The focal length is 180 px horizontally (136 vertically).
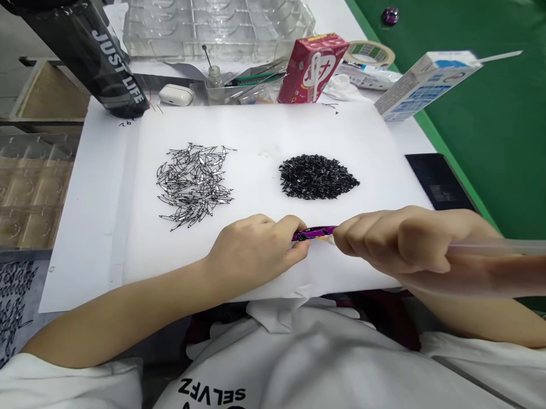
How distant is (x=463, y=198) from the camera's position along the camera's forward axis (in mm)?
330

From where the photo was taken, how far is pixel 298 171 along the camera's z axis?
0.27 m

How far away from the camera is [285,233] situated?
0.16 metres

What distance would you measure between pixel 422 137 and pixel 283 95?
269 mm

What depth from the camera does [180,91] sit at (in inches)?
11.45

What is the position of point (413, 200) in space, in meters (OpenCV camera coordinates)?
(0.191, -0.008, 0.301)

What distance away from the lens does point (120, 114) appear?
0.27m

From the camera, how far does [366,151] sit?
0.32m

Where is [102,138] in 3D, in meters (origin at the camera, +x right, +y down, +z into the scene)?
(-0.278, -0.144, 0.244)

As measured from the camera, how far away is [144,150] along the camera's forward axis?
0.778 ft

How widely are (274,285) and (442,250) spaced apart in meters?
0.17

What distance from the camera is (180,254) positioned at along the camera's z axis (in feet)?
0.65

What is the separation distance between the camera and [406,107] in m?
0.35

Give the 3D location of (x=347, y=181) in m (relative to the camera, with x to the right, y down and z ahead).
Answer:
(0.102, -0.043, 0.285)

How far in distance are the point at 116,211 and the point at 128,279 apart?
0.12 meters

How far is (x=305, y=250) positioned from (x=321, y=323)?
0.20m
